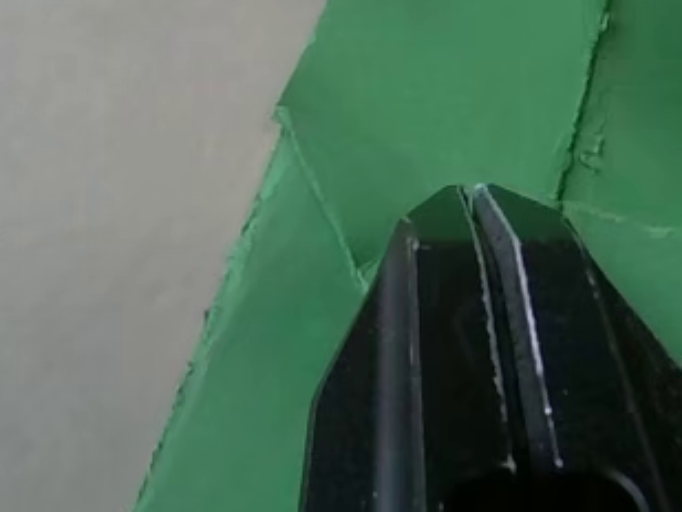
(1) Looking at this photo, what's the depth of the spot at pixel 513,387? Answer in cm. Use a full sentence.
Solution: The camera sees the spot at pixel 513,387 at a depth of 6.5 centimetres.
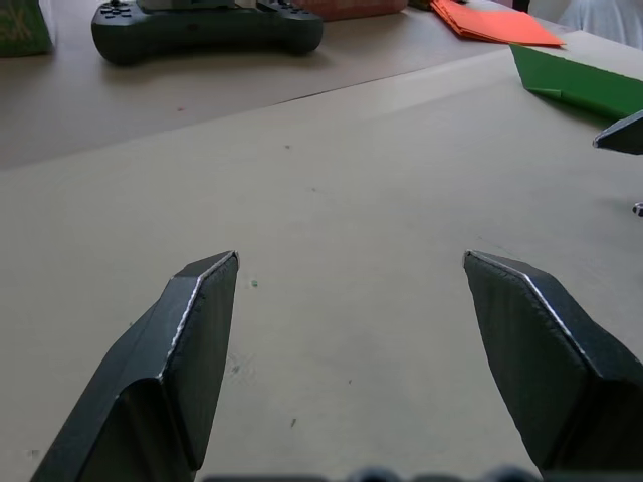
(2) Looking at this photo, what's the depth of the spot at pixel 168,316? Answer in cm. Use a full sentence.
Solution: The camera sees the spot at pixel 168,316 at a depth of 6.7 centimetres.
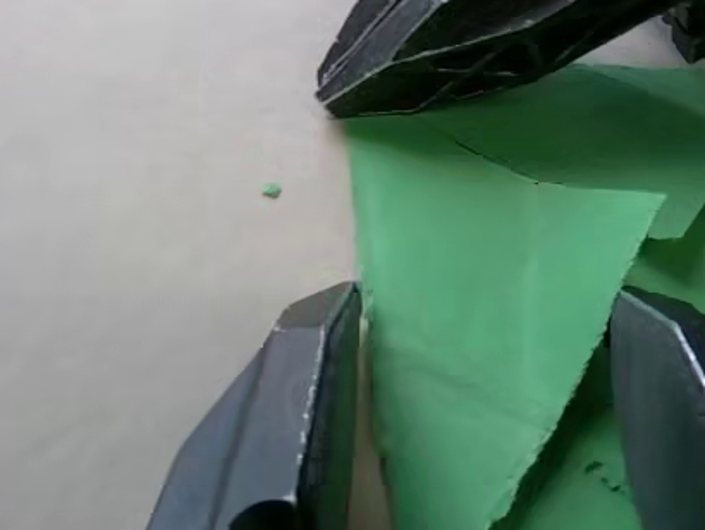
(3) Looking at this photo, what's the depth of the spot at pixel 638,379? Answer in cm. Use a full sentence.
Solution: The camera sees the spot at pixel 638,379 at a depth of 8.0 centimetres.
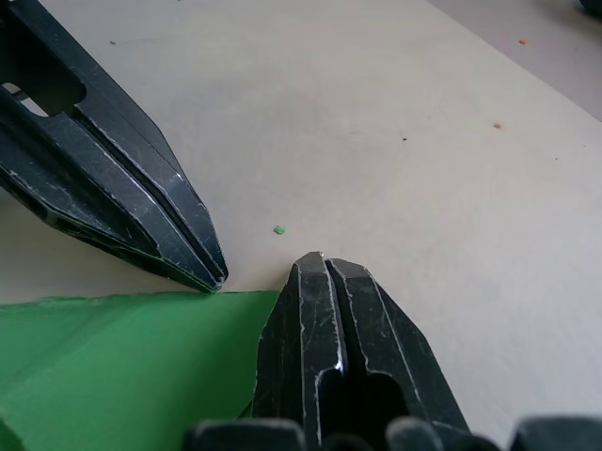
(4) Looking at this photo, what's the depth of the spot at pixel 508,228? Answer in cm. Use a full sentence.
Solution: The camera sees the spot at pixel 508,228 at a depth of 13.2 centimetres.
